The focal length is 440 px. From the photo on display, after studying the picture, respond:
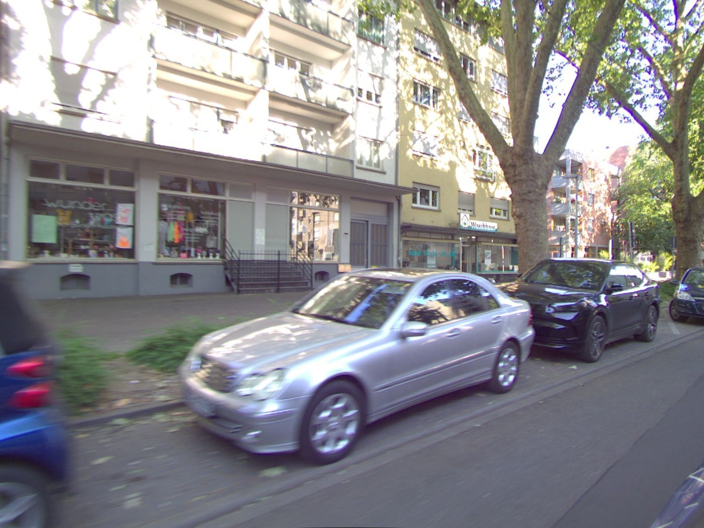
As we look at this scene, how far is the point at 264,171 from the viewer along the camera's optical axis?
663 inches

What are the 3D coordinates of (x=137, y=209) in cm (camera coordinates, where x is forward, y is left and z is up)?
(1472, 722, 179)

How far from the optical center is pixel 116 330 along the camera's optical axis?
8.28 metres

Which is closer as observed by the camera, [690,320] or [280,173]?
[690,320]

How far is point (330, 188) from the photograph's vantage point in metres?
19.5

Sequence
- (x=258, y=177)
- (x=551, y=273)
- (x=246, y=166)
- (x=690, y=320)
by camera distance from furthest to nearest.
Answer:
(x=258, y=177) > (x=246, y=166) > (x=690, y=320) > (x=551, y=273)

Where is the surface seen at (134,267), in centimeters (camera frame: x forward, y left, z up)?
(1457, 725, -11)

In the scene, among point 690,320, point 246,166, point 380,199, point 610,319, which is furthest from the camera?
point 380,199

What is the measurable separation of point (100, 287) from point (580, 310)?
13622mm

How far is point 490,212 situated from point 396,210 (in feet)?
29.5

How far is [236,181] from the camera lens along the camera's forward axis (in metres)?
16.8

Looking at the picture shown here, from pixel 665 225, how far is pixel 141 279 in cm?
5286

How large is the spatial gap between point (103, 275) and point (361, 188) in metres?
11.2

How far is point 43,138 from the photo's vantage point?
1245cm

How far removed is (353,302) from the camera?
18.2ft

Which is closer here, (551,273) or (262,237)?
(551,273)

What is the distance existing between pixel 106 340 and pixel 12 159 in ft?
28.8

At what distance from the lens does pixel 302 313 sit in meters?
4.49

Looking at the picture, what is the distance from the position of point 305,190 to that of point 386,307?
1500cm

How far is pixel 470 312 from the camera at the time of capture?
490 cm

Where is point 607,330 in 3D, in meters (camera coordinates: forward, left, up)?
(7.07, -4.13, -1.03)

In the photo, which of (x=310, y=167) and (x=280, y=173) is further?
(x=310, y=167)

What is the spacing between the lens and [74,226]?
1395 cm
